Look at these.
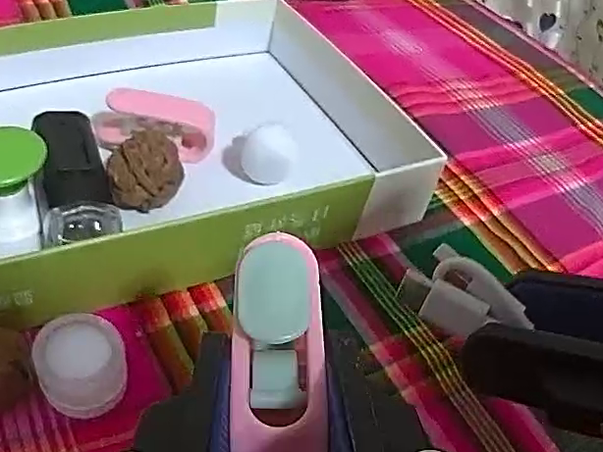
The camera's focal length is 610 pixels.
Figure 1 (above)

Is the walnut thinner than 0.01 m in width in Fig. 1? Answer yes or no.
no

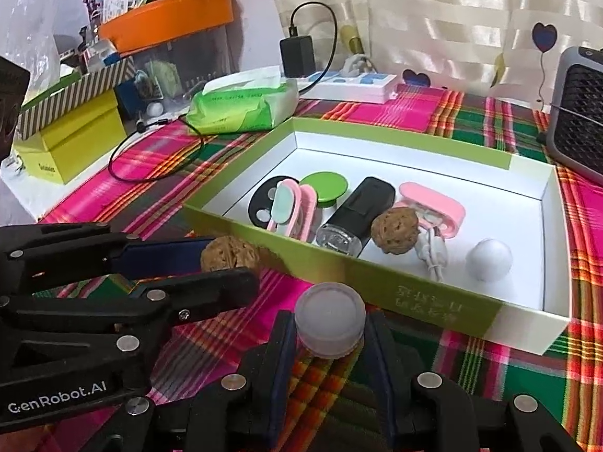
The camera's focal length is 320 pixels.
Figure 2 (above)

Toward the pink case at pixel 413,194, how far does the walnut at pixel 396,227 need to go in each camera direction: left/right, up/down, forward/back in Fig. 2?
0.016 m to the right, 0.023 m up, 0.020 m forward

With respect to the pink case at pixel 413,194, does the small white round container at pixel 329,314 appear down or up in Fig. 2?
down

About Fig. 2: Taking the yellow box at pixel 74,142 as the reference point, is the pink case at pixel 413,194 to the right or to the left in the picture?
right

